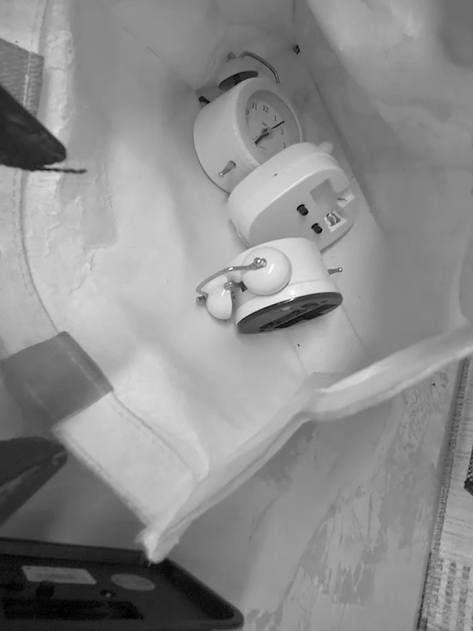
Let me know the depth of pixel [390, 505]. It's roughly 41.1 cm from the lens.
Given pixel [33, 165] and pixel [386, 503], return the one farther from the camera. Probably pixel [386, 503].
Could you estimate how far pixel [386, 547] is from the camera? It's 39.5 cm away.
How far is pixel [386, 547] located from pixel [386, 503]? Looks like 4.2 cm.
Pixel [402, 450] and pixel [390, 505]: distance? Around 6.5 cm.
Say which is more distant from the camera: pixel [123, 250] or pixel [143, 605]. That's pixel [123, 250].
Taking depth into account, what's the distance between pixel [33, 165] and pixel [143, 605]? That's roughly 20.0 cm.
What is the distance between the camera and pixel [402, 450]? Approximately 44.5 cm.
